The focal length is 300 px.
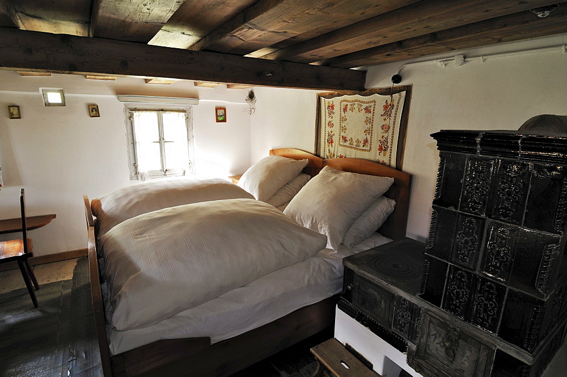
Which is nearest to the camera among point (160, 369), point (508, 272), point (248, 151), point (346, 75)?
point (508, 272)

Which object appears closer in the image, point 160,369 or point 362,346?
point 160,369

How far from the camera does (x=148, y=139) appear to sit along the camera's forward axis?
137 inches

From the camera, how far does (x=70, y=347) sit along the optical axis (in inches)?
80.4

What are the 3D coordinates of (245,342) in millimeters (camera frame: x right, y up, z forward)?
(-207, -845, 1636)

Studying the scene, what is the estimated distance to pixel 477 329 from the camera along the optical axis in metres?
1.10

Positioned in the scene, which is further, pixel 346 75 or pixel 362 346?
pixel 346 75

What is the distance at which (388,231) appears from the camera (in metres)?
2.29

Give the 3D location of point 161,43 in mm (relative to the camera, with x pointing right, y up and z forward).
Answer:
(-741, 885, 1813)

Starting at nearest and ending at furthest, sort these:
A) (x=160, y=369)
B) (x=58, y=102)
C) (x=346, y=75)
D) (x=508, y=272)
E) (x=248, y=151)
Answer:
(x=508, y=272) < (x=160, y=369) < (x=346, y=75) < (x=58, y=102) < (x=248, y=151)

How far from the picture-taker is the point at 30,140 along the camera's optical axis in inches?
116

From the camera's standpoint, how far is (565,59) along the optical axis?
4.60ft

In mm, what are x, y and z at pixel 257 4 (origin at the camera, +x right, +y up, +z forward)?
(-107, 744, 1205)

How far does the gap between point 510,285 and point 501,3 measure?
3.14 ft

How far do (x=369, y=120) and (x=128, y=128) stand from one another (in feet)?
8.58

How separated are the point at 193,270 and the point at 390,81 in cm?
187

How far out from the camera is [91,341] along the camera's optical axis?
210 centimetres

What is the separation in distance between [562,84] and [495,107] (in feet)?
0.95

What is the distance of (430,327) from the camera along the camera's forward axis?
1276 millimetres

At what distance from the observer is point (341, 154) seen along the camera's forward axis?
2643mm

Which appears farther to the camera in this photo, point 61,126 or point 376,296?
point 61,126

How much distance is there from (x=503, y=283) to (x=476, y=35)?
1.15 metres

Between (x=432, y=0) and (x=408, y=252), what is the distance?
1.37 m
